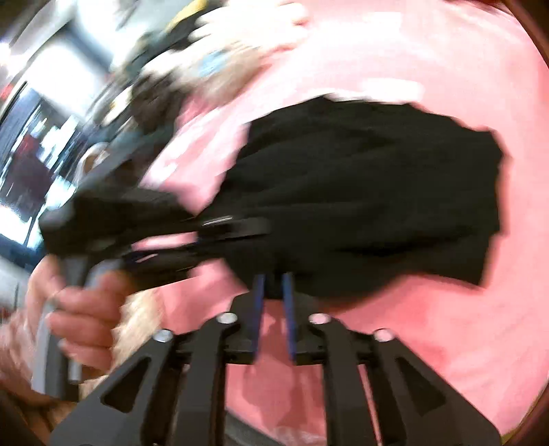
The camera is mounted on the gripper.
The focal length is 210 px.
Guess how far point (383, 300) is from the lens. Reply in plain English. The distance between the lens and point (383, 300) is 16.3 centimeters.
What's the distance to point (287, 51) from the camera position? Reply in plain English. The z-distance from the camera to point (287, 51) is 61.6 centimeters.
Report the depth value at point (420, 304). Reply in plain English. Measured from the camera, point (420, 304) is 14.6 centimeters away.
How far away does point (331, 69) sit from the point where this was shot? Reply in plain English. In camera coordinates, point (331, 69) has a depth of 37.4 centimeters.
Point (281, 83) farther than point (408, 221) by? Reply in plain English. Point (281, 83) is more remote from the camera than point (408, 221) by 26.3 centimeters.
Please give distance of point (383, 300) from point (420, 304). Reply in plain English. The Euclidean distance from point (383, 300) to point (420, 304) measures 3.7 centimeters.
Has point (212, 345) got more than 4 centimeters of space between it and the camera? yes
